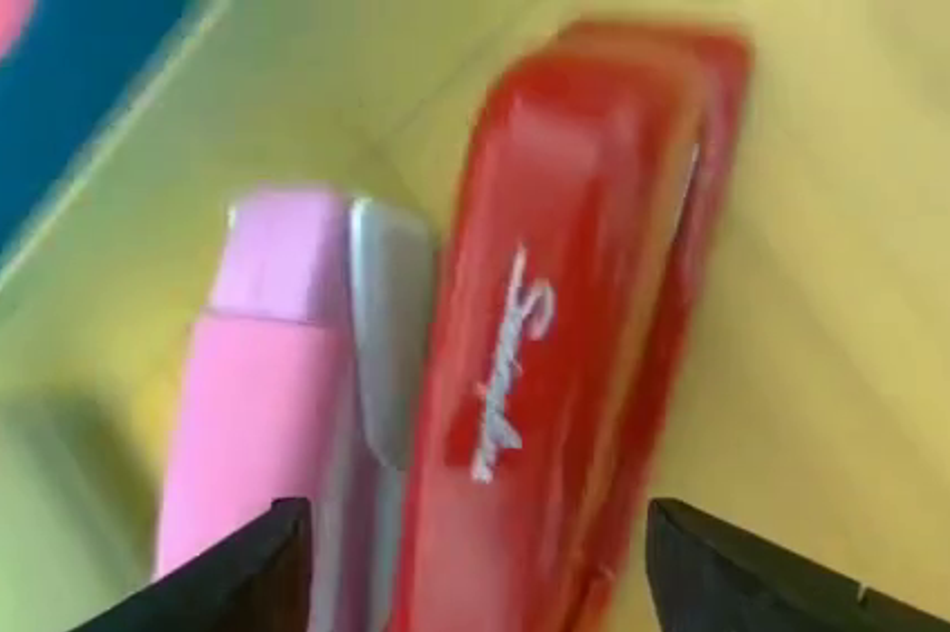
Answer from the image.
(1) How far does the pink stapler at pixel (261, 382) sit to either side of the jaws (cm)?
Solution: 4.1 left
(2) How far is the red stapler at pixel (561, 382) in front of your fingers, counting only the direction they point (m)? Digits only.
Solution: 0.009
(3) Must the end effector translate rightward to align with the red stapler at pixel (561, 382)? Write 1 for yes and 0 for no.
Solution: 1
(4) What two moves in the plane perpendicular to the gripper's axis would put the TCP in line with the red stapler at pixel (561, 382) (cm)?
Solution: 1.1 right, 2.2 up
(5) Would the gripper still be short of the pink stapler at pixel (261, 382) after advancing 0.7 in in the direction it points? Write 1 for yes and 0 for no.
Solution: 1
